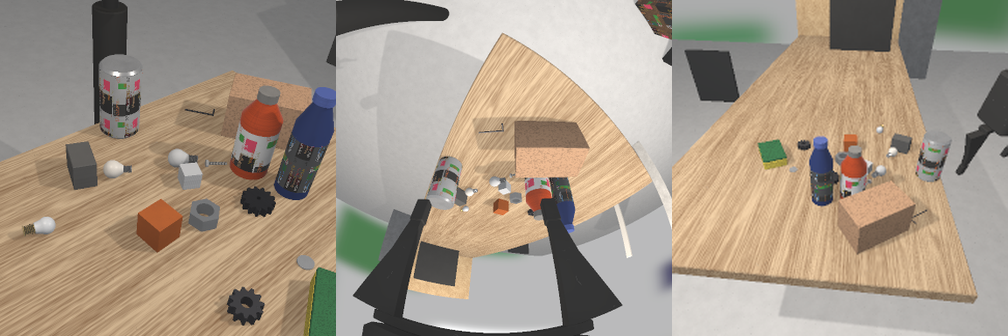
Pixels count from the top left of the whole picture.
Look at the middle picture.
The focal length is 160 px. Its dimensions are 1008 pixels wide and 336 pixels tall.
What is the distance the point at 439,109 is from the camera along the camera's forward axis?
106.8 cm

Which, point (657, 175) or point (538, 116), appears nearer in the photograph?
point (538, 116)

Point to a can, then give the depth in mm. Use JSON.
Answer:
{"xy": [444, 183], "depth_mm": 333}

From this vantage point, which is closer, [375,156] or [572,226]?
[572,226]

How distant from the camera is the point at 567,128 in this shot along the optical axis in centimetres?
29.0

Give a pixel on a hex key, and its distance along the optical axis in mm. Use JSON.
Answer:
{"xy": [493, 130], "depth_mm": 328}

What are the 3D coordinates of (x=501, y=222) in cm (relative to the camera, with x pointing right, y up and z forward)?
(-0.8, -25.6, 71.9)

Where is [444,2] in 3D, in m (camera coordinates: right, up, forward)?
(-0.306, 0.924, 0.494)

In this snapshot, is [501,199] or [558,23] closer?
[501,199]

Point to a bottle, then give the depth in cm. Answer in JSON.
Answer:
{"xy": [535, 194], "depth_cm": 33.6}

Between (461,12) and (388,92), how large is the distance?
79.5 cm

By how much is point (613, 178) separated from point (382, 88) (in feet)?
4.963

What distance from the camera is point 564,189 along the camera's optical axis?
14.69 inches

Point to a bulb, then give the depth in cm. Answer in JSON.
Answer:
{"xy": [496, 180], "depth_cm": 43.0}

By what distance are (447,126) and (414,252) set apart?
1239 mm

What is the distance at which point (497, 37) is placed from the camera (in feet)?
2.283

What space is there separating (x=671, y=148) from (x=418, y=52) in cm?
277.4

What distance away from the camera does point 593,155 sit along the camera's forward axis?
0.375 metres

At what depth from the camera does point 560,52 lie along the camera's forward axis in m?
0.745

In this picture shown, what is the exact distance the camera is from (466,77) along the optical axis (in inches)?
35.08

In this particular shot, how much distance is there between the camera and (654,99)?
2.791 ft

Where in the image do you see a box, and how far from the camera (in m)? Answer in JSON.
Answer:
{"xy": [549, 148], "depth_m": 0.257}
